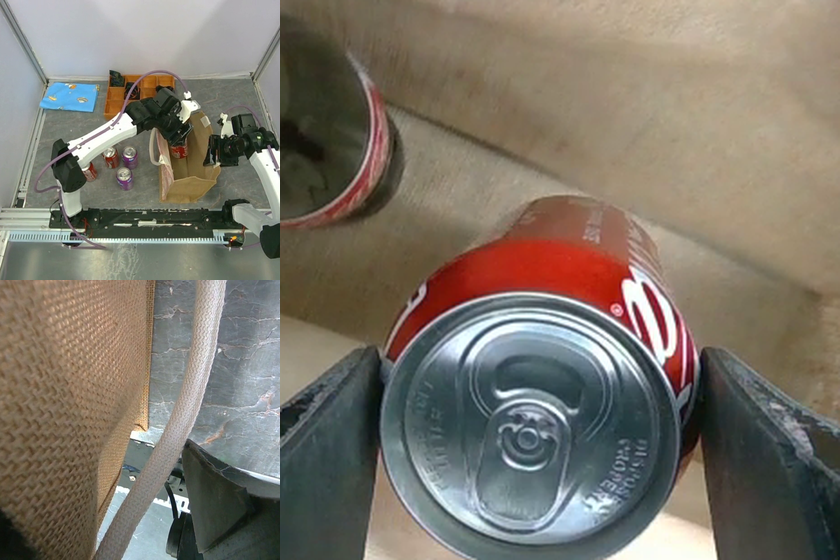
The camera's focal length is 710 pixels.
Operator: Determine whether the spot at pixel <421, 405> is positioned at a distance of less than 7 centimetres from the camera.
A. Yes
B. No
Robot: B.
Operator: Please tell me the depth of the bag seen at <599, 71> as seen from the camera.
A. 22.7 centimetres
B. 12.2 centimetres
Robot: A.
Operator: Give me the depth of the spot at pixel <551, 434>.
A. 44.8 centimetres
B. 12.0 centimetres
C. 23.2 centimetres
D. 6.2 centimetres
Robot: B.
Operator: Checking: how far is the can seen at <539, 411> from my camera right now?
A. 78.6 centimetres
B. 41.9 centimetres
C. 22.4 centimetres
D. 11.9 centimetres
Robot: D.
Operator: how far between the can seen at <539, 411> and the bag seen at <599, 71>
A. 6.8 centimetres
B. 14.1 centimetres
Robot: B.
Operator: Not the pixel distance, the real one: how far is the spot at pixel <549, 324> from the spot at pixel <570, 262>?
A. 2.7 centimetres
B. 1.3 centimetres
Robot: B.
